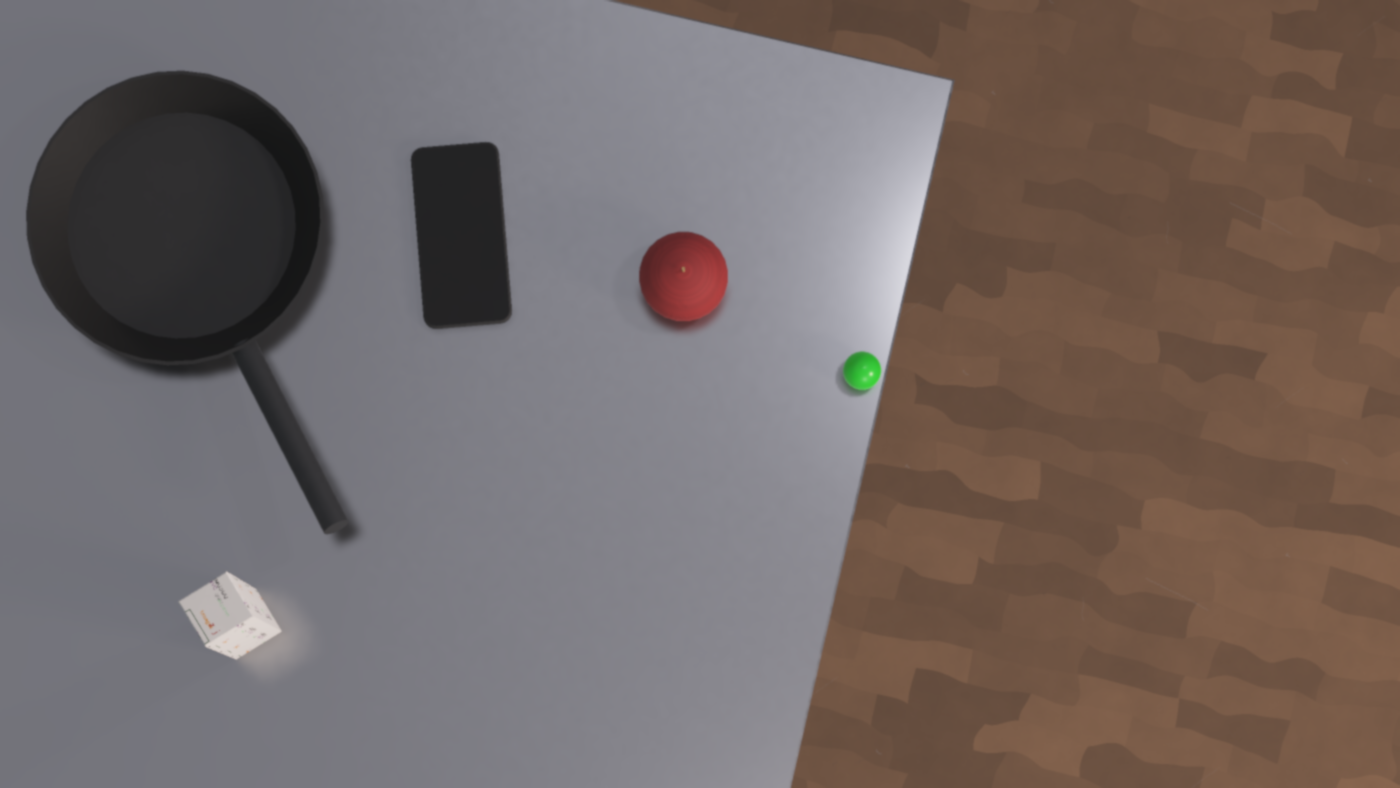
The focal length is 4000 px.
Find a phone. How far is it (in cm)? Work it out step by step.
Pixel: (461, 235)
Opposite edges: (453, 144), (468, 326)
Size in the image = sqrt((468 - 453)^2 + (326 - 144)^2) = 183 px
Real size ≈ 15.0 cm
Depth = focal length * real size / size in the image = 4000 * 15.0 / 183 = 327.9 cm
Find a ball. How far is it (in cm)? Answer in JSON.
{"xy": [862, 370], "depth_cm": 321.9}
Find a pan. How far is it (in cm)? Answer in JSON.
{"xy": [183, 234], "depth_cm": 325.7}
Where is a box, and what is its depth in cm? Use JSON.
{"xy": [229, 616], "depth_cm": 301.8}
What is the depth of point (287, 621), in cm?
322.6
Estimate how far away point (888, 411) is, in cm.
391.5
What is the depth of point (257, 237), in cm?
325.7
